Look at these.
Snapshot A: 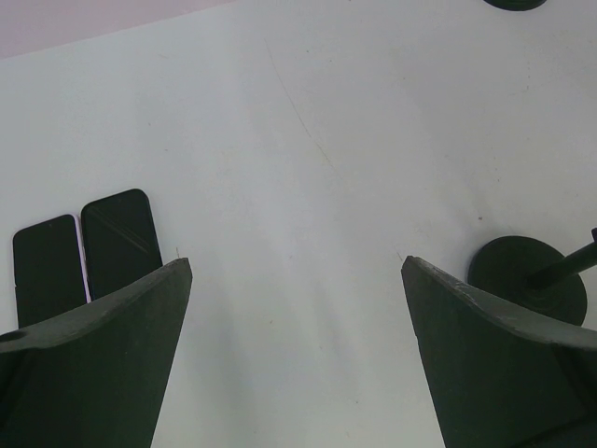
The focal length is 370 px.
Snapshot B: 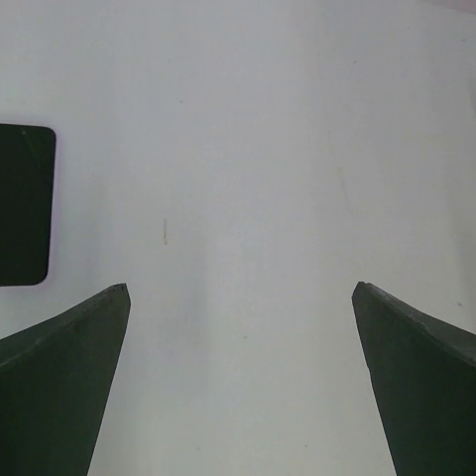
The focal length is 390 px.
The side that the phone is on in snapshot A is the left.
